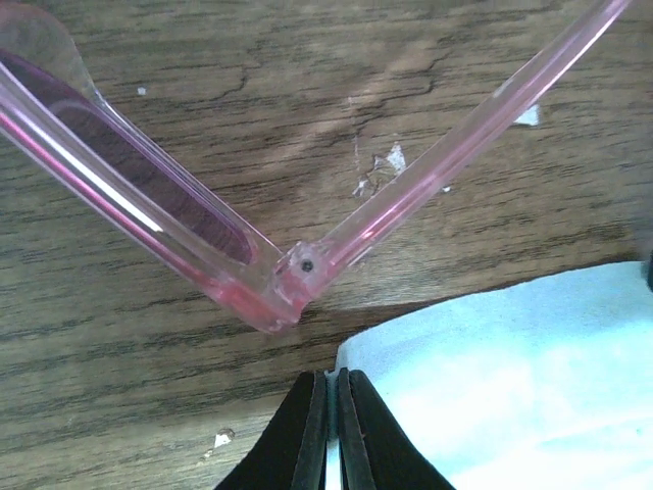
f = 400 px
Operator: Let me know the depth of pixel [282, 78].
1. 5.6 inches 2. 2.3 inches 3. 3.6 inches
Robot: 3.
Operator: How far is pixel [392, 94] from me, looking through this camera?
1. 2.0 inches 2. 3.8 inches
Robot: 2.
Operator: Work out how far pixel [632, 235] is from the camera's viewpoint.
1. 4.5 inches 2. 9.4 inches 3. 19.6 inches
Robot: 1.
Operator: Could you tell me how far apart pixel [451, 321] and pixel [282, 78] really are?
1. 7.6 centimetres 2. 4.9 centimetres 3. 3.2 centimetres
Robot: 1.
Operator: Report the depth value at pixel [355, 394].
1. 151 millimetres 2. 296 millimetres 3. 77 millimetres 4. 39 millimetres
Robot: 3.
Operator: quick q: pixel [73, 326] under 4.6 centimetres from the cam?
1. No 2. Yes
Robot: 1.
